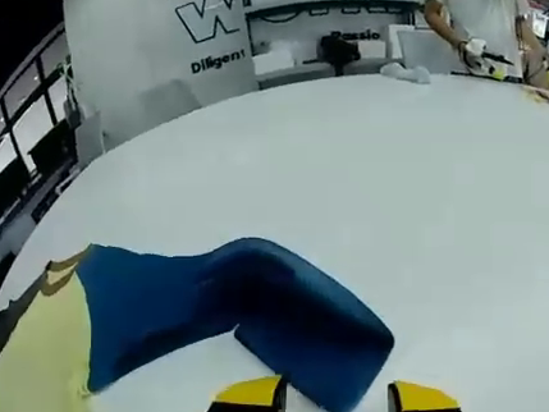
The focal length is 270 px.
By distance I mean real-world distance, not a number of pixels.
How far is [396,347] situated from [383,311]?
0.026 m

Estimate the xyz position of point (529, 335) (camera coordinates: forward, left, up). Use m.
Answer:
(0.095, -0.154, -0.073)

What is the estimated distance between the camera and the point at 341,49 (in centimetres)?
174.1

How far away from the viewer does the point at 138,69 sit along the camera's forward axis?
2.076m

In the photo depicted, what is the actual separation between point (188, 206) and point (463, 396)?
32.4 centimetres

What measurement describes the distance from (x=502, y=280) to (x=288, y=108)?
0.551 metres

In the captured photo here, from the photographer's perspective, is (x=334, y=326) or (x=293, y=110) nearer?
(x=334, y=326)

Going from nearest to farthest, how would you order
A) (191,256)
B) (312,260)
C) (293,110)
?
(312,260) → (191,256) → (293,110)

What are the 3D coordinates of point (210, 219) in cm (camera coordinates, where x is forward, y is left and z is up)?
(28.3, 6.8, -1.2)

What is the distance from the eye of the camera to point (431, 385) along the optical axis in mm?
99

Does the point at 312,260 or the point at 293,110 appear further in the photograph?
the point at 293,110

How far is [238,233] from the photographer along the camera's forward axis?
0.250m

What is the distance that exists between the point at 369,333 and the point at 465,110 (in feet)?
1.731

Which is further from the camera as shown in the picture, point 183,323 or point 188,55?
point 188,55

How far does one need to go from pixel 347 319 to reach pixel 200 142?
1.619 feet

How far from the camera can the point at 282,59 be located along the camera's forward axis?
68.66 inches

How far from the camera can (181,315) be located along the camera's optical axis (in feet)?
0.586

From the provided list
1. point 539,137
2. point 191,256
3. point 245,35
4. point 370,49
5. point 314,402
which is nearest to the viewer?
point 314,402

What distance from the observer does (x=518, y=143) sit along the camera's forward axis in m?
0.290

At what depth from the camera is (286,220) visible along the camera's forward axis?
0.246 meters

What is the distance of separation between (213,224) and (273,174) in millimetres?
99

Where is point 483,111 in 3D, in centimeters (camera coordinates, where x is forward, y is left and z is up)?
(42.1, -41.4, 22.7)

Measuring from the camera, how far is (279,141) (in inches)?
16.51
